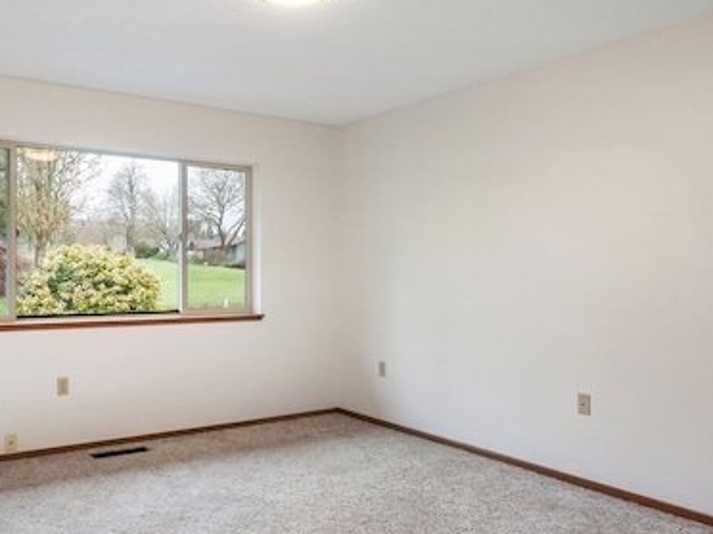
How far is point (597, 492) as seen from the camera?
3.43 meters

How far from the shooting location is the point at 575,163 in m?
3.60

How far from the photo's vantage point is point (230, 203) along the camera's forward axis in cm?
469

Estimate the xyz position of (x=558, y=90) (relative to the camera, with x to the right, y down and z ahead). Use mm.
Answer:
(1119, -1001, 3682)

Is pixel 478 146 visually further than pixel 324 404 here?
No

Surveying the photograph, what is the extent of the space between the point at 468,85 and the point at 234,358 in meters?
2.52

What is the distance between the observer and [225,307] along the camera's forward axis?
182 inches

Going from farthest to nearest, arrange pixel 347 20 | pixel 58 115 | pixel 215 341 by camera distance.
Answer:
pixel 215 341, pixel 58 115, pixel 347 20

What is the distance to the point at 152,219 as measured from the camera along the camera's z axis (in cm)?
427

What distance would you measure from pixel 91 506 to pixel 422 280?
8.63 feet

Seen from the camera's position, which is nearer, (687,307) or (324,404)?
(687,307)

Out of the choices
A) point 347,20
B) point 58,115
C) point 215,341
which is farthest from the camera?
point 215,341

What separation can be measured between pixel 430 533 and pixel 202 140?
302cm

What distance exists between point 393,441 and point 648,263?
195 centimetres

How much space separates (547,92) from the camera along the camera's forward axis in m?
3.74

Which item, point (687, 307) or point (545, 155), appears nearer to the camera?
point (687, 307)

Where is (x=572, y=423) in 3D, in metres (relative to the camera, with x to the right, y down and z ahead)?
(1.17, 0.88, 3.60)

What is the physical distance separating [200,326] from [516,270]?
2181mm

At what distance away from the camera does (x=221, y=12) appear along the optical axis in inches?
109

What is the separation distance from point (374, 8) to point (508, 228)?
1.66 meters

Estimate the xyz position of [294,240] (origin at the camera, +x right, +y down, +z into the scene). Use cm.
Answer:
(-52, -22, 489)

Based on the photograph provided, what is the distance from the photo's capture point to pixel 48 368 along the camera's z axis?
141 inches

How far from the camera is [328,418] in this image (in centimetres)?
486
